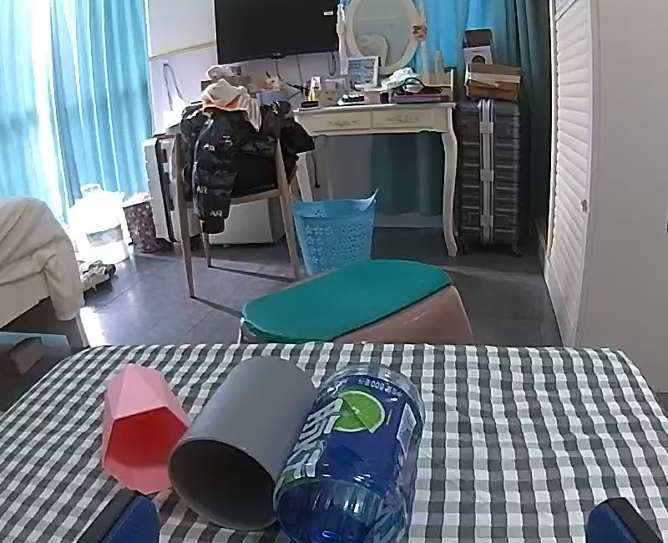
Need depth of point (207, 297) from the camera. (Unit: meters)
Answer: 2.123 meters.
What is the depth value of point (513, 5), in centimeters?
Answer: 225.5 centimeters.
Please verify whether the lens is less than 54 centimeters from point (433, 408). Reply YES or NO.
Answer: YES.
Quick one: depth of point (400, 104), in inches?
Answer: 88.1 inches.
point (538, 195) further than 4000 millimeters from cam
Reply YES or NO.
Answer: NO.
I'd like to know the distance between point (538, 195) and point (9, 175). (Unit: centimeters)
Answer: 330.7 centimeters.
